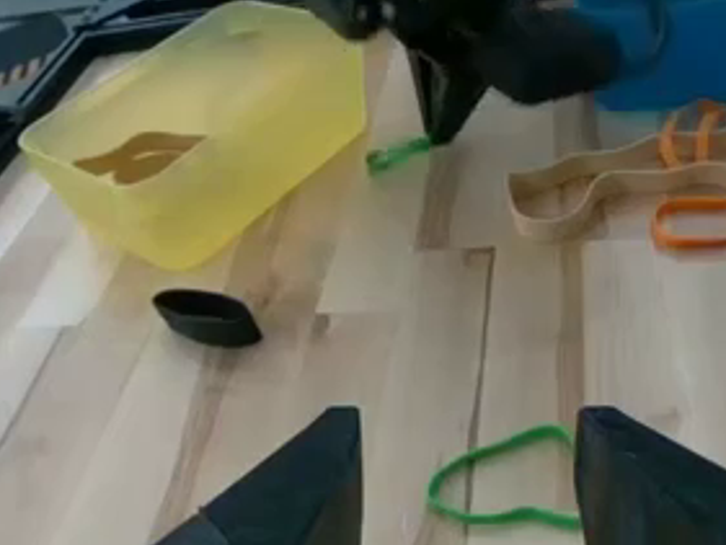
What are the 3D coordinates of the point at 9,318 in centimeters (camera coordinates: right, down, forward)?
(-19.9, 2.6, 47.7)

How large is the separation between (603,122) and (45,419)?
13.69 inches

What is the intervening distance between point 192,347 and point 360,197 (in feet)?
0.440

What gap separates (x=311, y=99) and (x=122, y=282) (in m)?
0.152

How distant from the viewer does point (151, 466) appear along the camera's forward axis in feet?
1.222

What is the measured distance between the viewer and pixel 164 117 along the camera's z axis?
56.1 cm

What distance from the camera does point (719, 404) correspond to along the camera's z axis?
328 mm

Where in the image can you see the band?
(394,151)

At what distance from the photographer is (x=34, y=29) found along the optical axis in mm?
3319

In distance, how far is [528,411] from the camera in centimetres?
34.8

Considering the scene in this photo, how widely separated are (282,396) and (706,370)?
18.6 cm

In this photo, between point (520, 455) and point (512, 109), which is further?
point (512, 109)

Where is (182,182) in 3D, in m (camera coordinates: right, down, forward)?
(-0.095, -0.048, 0.449)

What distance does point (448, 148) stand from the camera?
50.7 centimetres

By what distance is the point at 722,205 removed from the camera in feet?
1.356

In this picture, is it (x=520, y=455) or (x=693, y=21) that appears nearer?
(x=520, y=455)

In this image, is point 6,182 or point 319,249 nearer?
point 319,249

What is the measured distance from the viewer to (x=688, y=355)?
0.350 m
